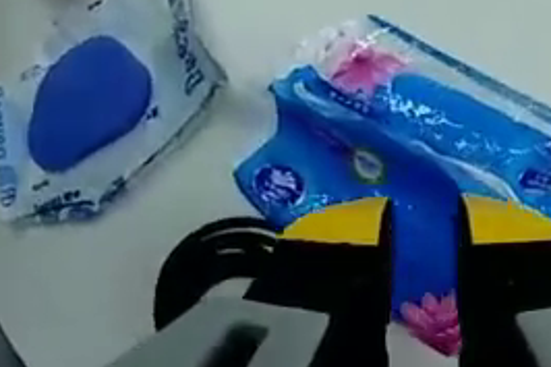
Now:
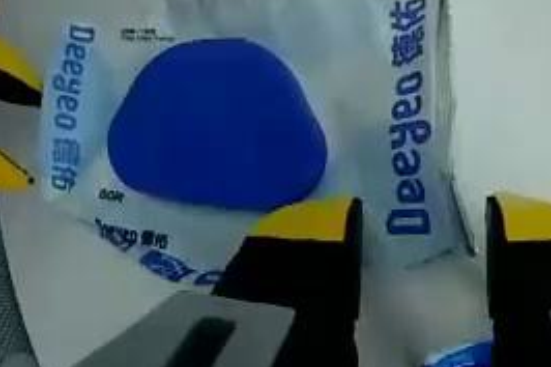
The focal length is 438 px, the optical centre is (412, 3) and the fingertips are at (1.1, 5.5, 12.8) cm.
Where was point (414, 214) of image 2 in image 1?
[194, 74]
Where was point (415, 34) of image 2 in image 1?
out of view
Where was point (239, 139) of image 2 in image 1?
[102, 95]
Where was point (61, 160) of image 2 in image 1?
[3, 184]
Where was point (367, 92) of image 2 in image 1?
[163, 31]
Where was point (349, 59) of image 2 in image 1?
[149, 19]
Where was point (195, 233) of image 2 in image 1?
[94, 174]
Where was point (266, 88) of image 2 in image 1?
[110, 58]
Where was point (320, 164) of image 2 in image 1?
[148, 85]
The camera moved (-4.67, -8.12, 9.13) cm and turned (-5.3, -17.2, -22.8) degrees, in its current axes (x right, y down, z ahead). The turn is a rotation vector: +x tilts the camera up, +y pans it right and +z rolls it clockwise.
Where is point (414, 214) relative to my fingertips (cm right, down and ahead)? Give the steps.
In image 1: (194, 74)
Lens distortion: too large to triangulate
Depth by eye ≈ 12.5 cm
Right of the camera ≈ 0.1 cm
Down from the camera ≈ 6.6 cm
From the fingertips = (right, down, depth) − fingertips = (0.1, 6.6, 12.5) − (1.1, 5.5, 12.8) = (-1.0, 1.1, -0.3) cm
Would the fingertips close on that exact spot? maybe
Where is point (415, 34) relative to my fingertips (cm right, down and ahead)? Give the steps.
In image 1: out of view, so can't triangulate
Depth by eye ≈ 15.9 cm
Right of the camera = (x − centre x) × depth ÷ focal length = (415 − 412) × 15.9 ÷ 438 = 0.1 cm
Down from the camera = (y − centre y) × depth ÷ focal length = (34 − 3) × 15.9 ÷ 438 = 1.1 cm
From the fingertips = (right, down, depth) − fingertips = (0.1, 1.1, 15.9) − (1.1, 5.5, 12.8) = (-1.0, -4.4, 3.1) cm
Would the fingertips close on that exact spot? no
